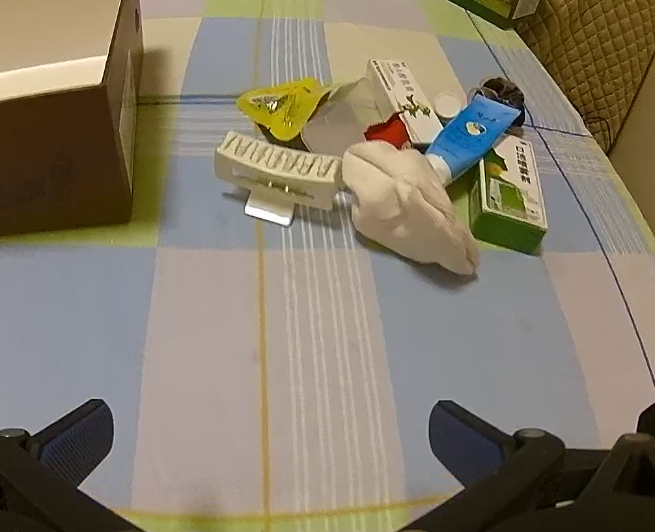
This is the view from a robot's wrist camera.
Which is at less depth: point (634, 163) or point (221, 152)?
Point (221, 152).
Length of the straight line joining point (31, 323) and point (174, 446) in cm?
12.1 cm.
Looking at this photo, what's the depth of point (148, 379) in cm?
25.2 cm.
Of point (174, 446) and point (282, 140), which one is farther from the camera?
Point (282, 140).
